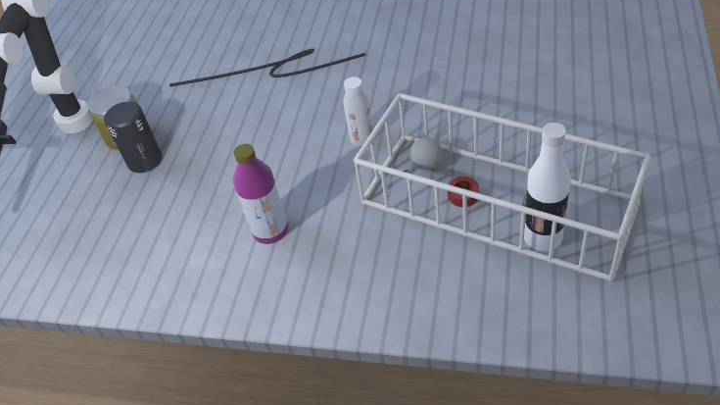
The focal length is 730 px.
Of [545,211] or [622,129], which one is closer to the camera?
[545,211]

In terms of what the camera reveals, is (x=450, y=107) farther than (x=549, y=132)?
Yes

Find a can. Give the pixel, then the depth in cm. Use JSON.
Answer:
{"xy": [133, 136], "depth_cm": 128.2}

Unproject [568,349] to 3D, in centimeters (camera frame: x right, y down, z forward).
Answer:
(29.0, 20.4, 101.8)

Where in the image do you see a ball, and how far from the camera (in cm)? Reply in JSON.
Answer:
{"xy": [426, 153], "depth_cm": 122.8}

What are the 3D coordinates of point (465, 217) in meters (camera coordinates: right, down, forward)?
(0.164, 0.023, 1.129)

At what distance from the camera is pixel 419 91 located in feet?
4.613

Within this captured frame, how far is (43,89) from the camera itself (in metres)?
1.370

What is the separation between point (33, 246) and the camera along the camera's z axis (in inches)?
49.81

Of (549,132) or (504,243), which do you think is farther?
(504,243)

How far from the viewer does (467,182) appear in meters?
1.220

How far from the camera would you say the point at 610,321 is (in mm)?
1038

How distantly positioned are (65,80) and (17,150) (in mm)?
182

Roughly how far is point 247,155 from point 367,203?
24.2cm

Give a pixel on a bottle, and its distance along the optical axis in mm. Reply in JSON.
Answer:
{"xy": [548, 189], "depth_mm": 1024}

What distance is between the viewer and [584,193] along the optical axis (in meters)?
1.194

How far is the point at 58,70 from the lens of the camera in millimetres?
1359

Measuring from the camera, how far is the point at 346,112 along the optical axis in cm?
127.8

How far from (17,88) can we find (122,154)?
1.379ft

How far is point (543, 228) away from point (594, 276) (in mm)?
102
